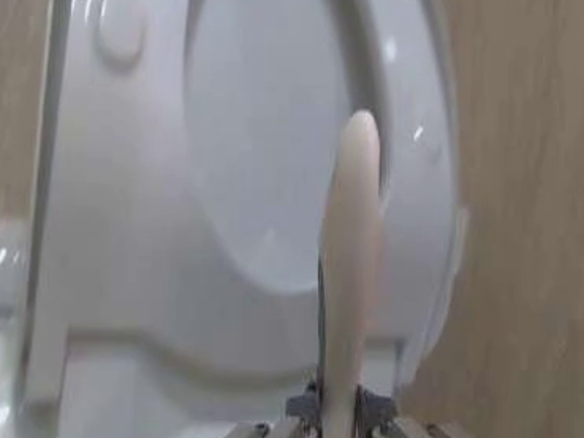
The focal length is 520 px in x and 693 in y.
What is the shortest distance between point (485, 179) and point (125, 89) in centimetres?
66.6

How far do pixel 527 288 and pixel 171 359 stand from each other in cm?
59.5

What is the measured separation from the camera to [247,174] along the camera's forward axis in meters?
0.477

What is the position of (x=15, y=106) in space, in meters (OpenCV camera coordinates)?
(-0.329, -0.099, 0.630)

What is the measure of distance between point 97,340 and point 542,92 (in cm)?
70.6

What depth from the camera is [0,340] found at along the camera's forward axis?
1.438 feet

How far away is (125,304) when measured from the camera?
361 mm

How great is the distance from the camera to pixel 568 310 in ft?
2.338

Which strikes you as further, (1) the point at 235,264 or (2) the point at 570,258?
(2) the point at 570,258

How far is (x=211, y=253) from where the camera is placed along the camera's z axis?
386mm

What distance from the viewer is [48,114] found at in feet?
1.098

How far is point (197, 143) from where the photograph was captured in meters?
0.452

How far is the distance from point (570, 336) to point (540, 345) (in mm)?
49

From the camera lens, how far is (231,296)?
397 millimetres

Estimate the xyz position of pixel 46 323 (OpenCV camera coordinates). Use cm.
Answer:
(-16.0, 5.1, 33.9)

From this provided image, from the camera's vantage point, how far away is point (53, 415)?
35.5 cm

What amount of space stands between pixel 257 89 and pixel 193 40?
7.0 cm

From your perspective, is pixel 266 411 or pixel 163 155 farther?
pixel 266 411

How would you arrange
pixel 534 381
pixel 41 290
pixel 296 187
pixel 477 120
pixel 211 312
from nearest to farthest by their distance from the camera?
pixel 41 290 < pixel 211 312 < pixel 296 187 < pixel 534 381 < pixel 477 120

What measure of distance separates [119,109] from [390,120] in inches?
9.81

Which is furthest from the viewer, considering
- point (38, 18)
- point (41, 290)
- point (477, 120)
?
point (477, 120)

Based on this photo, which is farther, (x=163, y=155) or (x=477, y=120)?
(x=477, y=120)

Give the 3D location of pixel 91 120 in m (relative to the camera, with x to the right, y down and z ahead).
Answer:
(-0.132, -0.047, 0.344)
